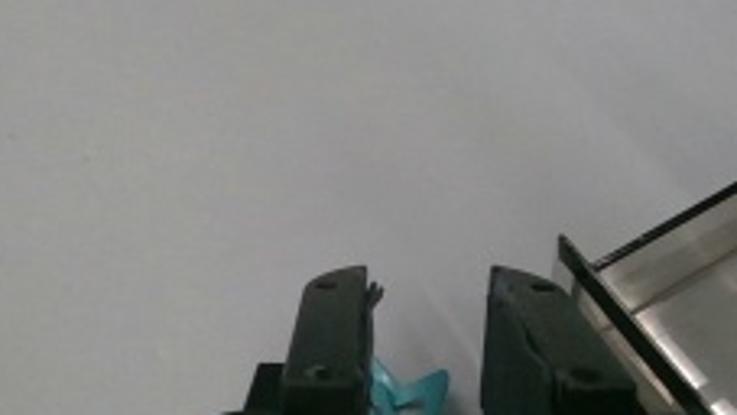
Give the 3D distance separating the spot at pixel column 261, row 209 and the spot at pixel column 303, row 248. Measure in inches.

0.6 in

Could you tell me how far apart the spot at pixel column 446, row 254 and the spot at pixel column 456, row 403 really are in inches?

1.2 in

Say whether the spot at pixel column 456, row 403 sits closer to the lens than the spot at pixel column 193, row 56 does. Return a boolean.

true

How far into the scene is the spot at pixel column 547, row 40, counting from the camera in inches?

6.6 in

